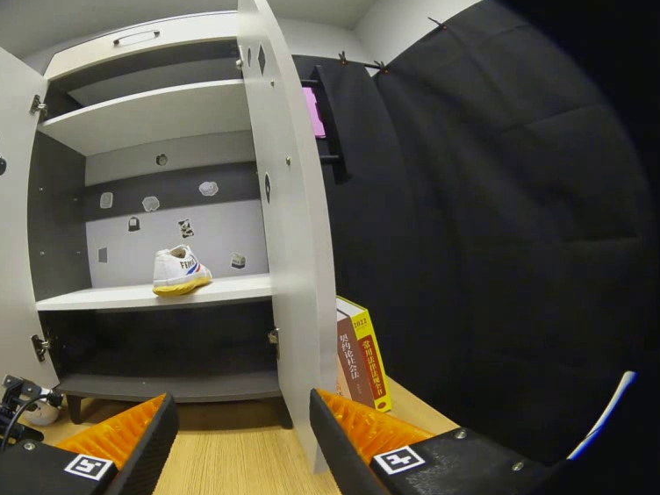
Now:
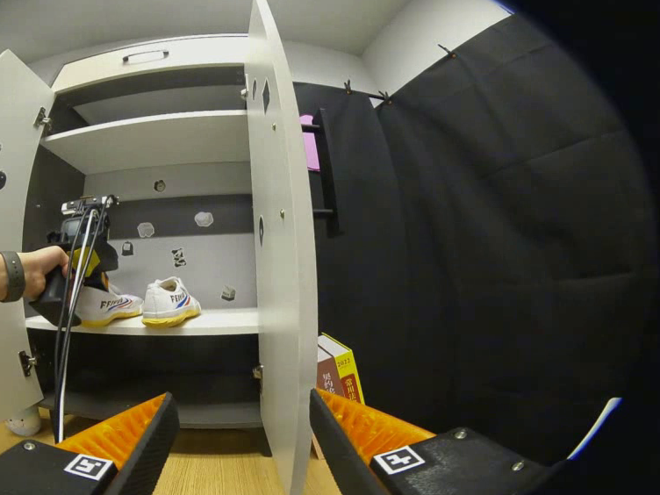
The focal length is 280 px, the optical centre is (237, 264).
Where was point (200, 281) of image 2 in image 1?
[209, 250]
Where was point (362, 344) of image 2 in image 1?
[377, 303]
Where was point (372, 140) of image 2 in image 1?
[372, 106]
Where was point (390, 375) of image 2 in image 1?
[408, 336]
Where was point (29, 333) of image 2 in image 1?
[40, 315]
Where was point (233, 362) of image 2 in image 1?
[248, 330]
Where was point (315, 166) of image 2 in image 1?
[319, 128]
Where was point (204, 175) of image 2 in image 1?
[206, 146]
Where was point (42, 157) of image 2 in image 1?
[41, 142]
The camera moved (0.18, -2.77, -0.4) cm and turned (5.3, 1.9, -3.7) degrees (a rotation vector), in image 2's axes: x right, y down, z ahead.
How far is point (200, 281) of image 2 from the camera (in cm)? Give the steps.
In image 1: (209, 250)
Lens distortion: small
With the camera's turn undone = (209, 250) rotated by (-5.3, -1.9, 3.7) degrees = (200, 274)
Shift in y = 274 - 281 = -7 px, too small to triangulate
Depth by eye ~ 76.8 cm
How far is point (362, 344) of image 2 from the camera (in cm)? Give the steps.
In image 1: (377, 303)
Lens distortion: too large to triangulate
Depth by eye ~ 92.2 cm
